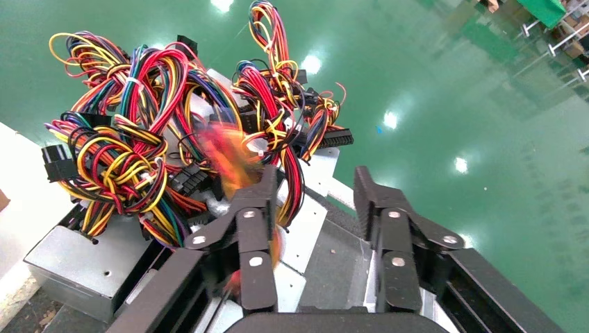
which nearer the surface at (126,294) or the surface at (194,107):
surface at (126,294)
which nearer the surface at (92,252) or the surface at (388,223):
surface at (388,223)
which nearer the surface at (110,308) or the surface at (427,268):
surface at (427,268)
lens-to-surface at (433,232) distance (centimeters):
10.8
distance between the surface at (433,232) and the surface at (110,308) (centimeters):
24.4
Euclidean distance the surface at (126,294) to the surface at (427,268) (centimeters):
21.8
